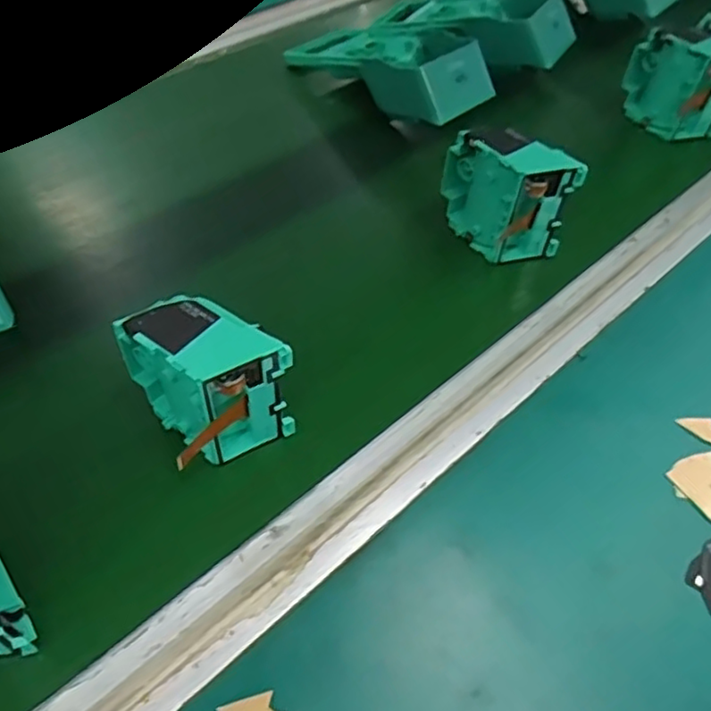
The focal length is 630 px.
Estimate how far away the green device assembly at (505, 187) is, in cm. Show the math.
Opposite edges: (441, 180), (586, 179)
True size ~ 9.5 cm
Size in pixels = sqrt((586 - 441)**2 + (180 - 179)**2) = 145 px
Distance from the camera = focal length * true size / size in pixels = 630 * 9.5 / 145 = 41.3 cm
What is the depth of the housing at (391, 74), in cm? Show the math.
Opposite edges: (284, 53), (495, 94)
True size ~ 18.7 cm
Size in pixels = sqrt((495 - 284)**2 + (94 - 53)**2) = 215 px
Distance from the camera = focal length * true size / size in pixels = 630 * 18.7 / 215 = 54.8 cm
